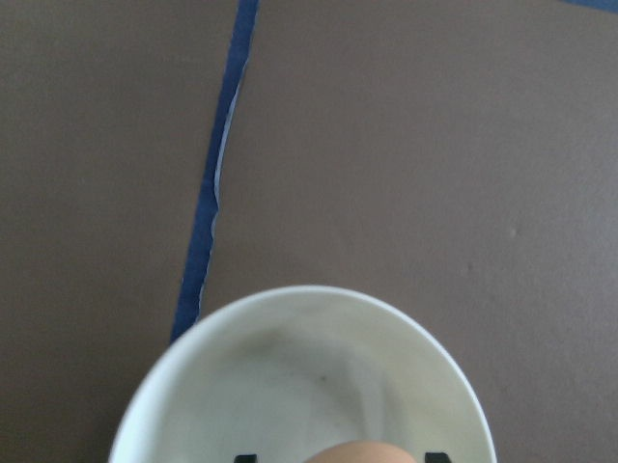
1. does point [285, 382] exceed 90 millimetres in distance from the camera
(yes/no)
Yes.
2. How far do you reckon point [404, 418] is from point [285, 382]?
56 millimetres.
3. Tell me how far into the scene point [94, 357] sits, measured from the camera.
218 millimetres.
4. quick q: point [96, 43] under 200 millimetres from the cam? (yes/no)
No.
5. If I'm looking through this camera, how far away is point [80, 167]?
233 millimetres.
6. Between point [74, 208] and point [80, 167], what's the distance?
22 millimetres.
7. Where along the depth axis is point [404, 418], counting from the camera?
204 millimetres.
